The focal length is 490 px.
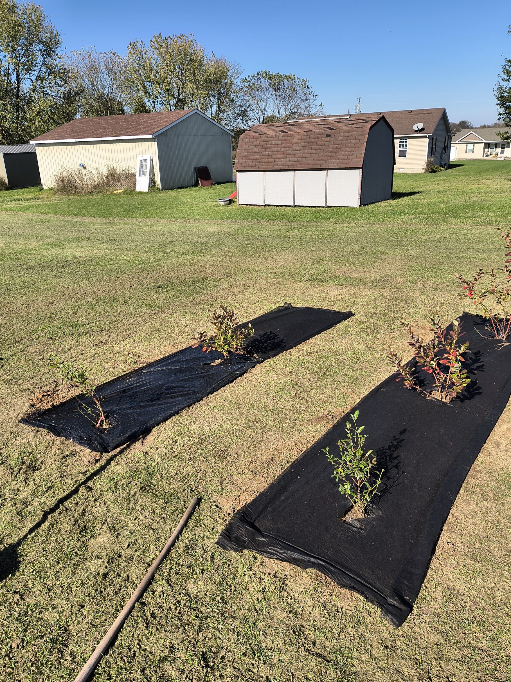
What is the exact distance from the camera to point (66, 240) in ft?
47.1

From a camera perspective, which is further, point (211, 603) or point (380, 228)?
point (380, 228)

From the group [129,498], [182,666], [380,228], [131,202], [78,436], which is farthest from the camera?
[131,202]

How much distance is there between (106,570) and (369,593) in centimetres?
150

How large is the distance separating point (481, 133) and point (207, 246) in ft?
232

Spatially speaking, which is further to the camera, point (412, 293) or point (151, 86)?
point (151, 86)

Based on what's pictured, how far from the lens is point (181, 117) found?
2709cm

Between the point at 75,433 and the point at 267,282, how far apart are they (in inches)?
215

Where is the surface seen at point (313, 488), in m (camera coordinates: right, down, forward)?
(0.41, 1.03, 3.47)

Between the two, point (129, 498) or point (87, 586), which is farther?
point (129, 498)

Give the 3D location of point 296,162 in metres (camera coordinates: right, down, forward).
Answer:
(1.54, -6.75, 18.65)

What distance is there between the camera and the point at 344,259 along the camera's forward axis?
426 inches

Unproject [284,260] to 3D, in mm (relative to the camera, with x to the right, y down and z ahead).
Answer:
(646, -1764, 10875)

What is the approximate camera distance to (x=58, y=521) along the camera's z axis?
3.30 m

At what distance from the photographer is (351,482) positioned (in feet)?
11.6

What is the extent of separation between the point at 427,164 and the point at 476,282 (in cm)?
3223

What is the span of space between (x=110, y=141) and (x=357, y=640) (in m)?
28.7

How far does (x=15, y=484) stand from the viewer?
3715 millimetres

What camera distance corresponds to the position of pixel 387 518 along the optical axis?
3172 millimetres

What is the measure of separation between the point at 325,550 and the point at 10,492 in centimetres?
232

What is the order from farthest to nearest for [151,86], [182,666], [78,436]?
[151,86]
[78,436]
[182,666]

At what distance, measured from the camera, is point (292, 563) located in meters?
2.90

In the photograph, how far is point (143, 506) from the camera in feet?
11.2
